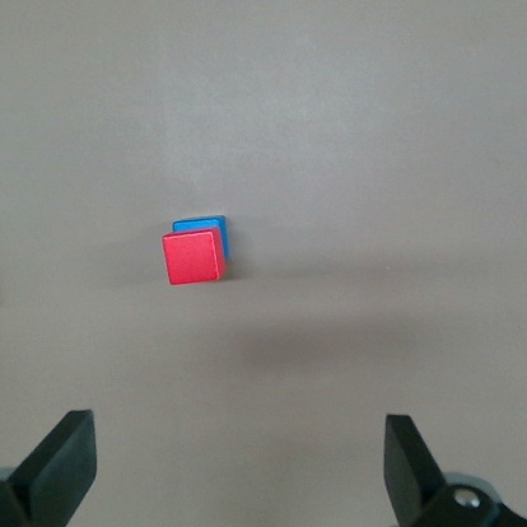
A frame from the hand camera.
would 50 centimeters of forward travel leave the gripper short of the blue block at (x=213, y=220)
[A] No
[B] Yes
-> [A]
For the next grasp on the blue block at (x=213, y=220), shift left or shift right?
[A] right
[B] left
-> [B]
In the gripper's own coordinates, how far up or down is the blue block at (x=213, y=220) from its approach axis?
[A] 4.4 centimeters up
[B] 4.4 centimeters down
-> [A]
